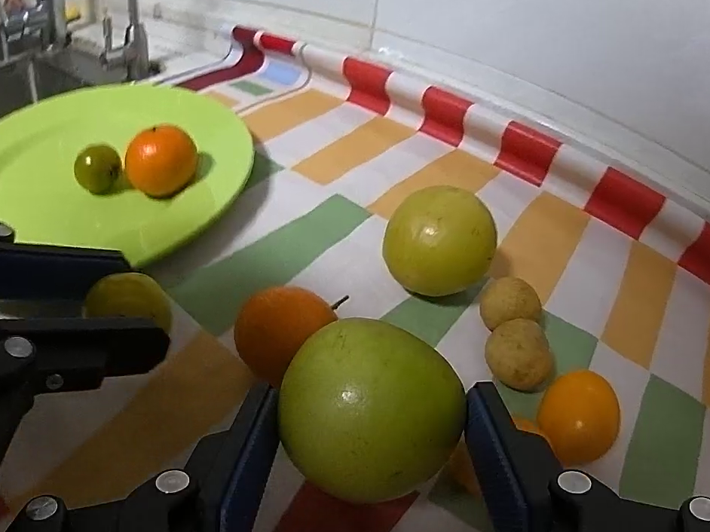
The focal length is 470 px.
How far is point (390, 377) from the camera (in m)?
0.102
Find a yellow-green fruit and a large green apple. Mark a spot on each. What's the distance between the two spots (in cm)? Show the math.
Yellow-green fruit: at (439, 240), depth ~ 18.9 cm
Large green apple: at (371, 411), depth ~ 9.8 cm
Gap across the image ~ 5.1 cm
Depth gap = 18.9 - 9.8 = 9.1 cm
Straight-line distance = sqrt(gap across the image**2 + depth gap**2) = sqrt(5.1**2 + 9.1**2) = 10.4 cm
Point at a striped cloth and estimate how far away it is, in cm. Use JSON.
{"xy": [705, 353], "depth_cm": 20.8}
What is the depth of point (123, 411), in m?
0.148
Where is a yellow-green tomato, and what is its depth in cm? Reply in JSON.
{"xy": [133, 296], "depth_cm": 12.4}
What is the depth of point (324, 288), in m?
0.209
